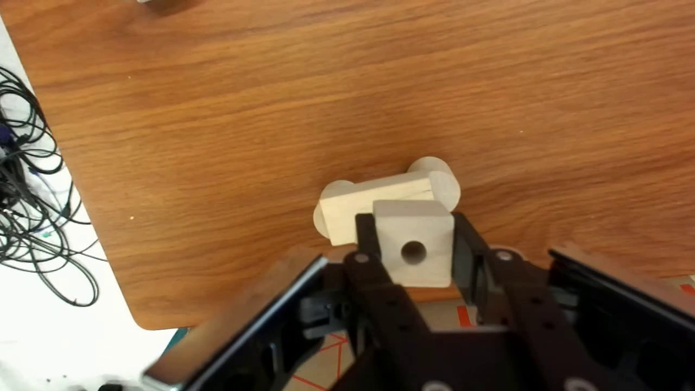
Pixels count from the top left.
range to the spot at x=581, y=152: 9.2 inches
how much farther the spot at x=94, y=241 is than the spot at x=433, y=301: 35.7 inches
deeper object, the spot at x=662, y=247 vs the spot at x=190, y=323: The spot at x=190, y=323
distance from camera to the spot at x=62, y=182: 44.2 inches
